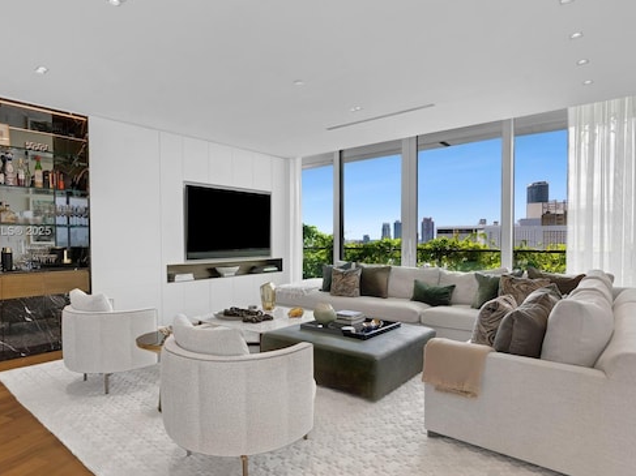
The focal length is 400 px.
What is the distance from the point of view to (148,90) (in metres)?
3.79

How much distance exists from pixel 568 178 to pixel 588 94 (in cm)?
120

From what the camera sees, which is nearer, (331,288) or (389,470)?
(389,470)

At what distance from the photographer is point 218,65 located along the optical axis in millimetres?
3256

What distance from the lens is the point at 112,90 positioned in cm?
377

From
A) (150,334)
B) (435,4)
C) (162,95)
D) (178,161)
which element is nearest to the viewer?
(435,4)

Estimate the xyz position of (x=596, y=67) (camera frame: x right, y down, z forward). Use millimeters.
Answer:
(2351, -1452, 3494)

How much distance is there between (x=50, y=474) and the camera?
209 centimetres

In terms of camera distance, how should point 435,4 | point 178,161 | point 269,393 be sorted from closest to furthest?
point 269,393 → point 435,4 → point 178,161

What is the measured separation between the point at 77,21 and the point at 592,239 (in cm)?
556

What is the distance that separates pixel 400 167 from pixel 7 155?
17.3 feet

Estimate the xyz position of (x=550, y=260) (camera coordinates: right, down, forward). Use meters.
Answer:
(3.04, 0.29, 5.42)

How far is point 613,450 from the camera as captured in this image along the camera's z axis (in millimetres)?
1955

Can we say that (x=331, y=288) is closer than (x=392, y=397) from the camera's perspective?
No

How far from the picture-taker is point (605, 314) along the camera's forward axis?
2215 mm

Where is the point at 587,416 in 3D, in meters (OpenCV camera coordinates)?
(1.29, 0.86, 2.00)

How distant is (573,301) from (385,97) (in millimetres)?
2719

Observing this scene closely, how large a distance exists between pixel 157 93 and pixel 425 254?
14.6ft

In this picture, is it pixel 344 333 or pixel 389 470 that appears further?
pixel 344 333

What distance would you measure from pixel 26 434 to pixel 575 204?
5826mm

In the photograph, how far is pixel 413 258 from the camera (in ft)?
21.2

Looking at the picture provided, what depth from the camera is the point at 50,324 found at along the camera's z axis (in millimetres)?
4286

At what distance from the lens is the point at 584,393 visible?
200 centimetres
